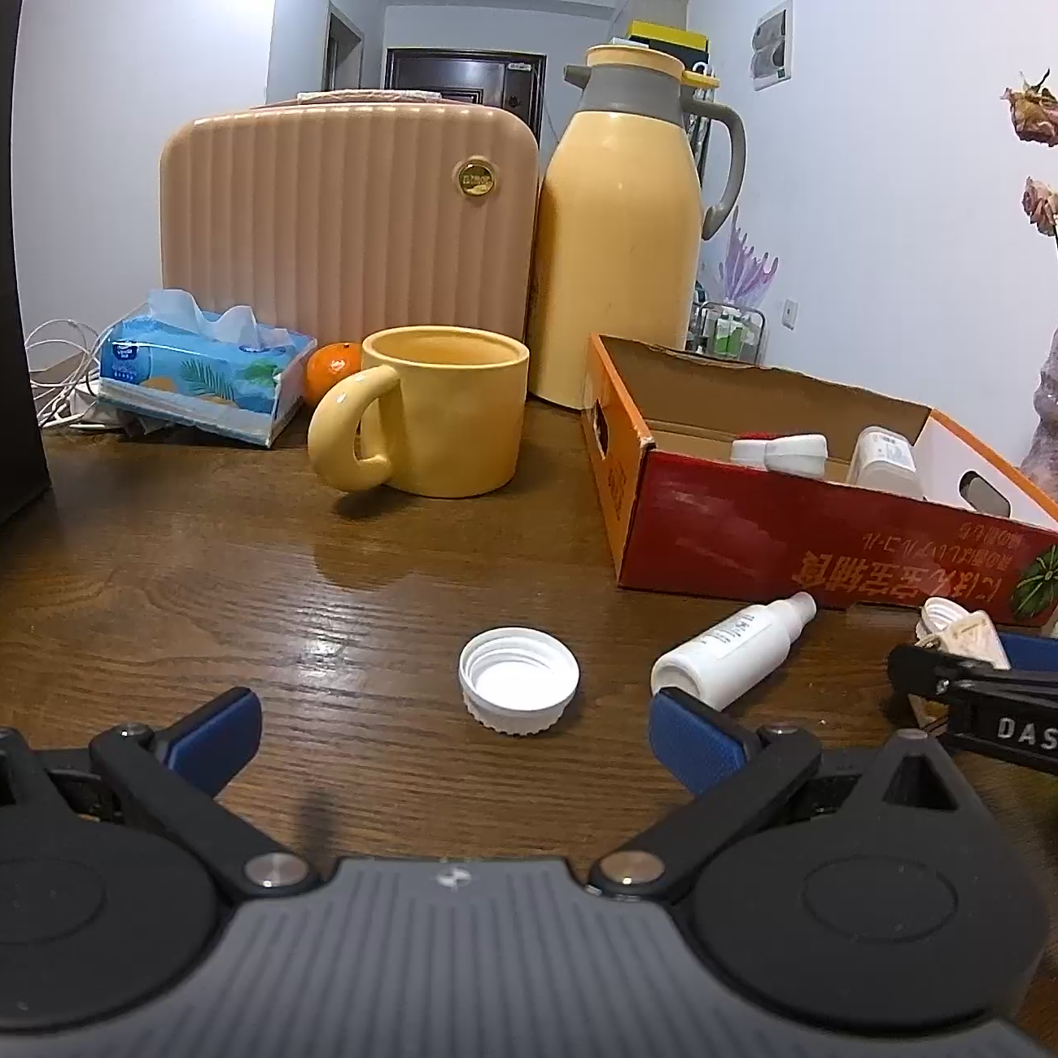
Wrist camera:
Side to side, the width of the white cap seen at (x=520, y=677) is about 4 cm.
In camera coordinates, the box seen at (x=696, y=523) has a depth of 25 cm.
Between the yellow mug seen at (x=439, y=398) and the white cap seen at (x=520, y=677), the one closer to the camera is the white cap.
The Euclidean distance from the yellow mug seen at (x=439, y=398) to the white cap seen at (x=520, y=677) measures 16 cm.
